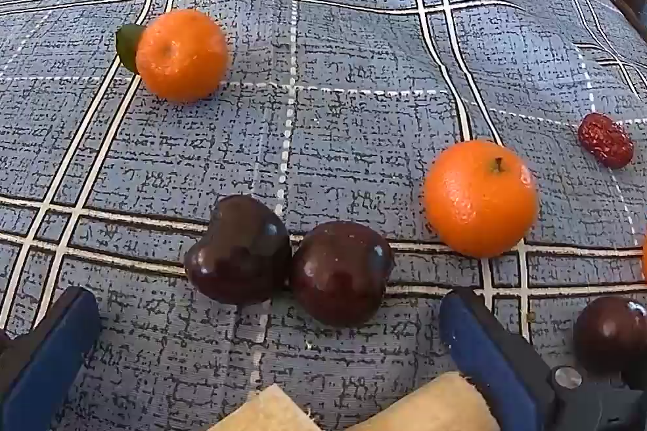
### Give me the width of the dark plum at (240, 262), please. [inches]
1.0

